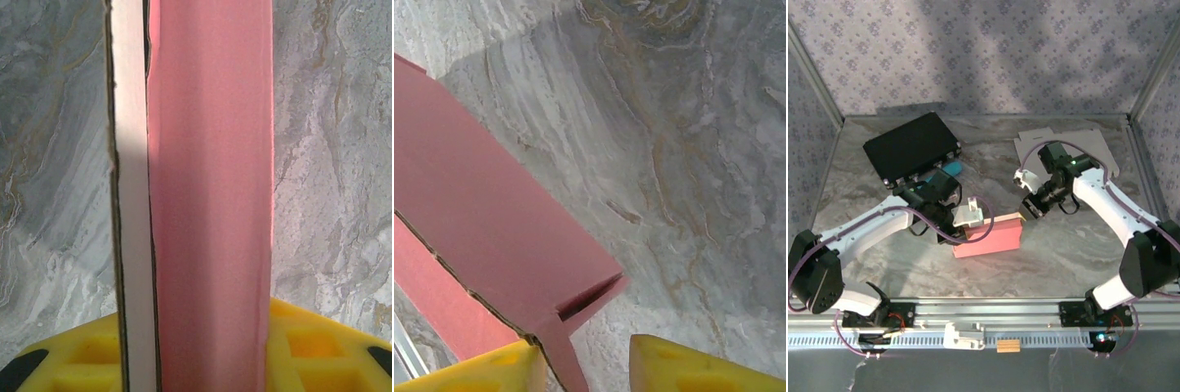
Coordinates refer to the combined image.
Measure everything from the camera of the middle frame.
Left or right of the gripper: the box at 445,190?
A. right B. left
B
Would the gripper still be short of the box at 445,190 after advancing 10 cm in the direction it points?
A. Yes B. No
B
